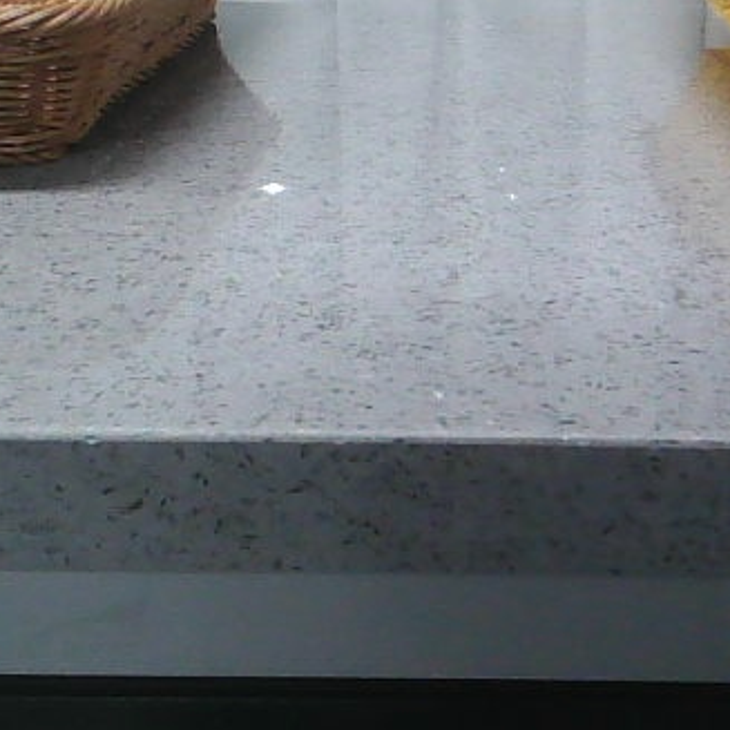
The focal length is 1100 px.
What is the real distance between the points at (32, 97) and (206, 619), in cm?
20.1
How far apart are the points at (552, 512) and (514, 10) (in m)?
0.651
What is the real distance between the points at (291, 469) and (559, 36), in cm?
67.0
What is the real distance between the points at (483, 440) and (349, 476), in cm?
3.2
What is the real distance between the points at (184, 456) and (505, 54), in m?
0.653
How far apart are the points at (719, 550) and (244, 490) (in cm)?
11.3
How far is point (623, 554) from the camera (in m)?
0.261
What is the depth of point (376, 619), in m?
0.295
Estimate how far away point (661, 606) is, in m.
0.292
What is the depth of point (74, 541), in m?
0.263
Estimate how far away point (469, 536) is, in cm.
26.0
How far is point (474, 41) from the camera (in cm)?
85.4
